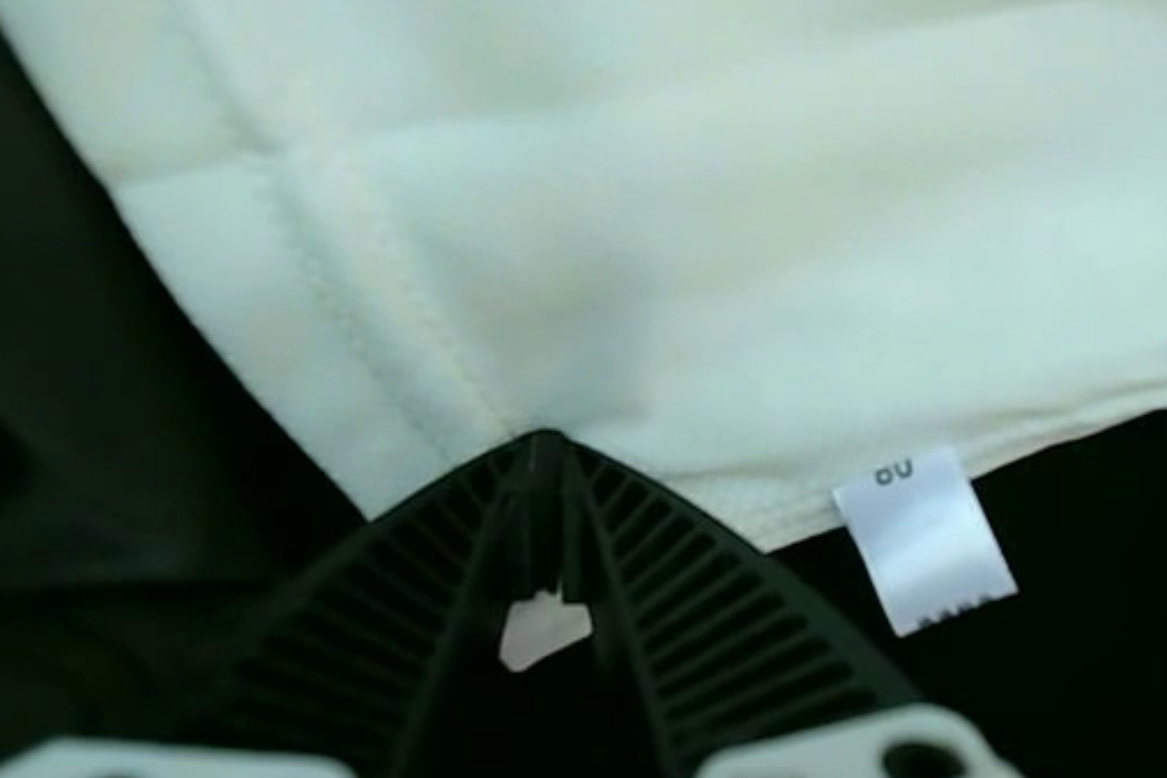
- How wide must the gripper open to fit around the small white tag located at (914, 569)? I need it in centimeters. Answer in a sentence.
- Measured across, the small white tag located at (914, 569) comes to 1.7 centimeters.
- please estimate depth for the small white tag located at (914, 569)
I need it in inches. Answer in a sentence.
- Looking through the camera, the small white tag located at (914, 569) is about 5.7 inches away.
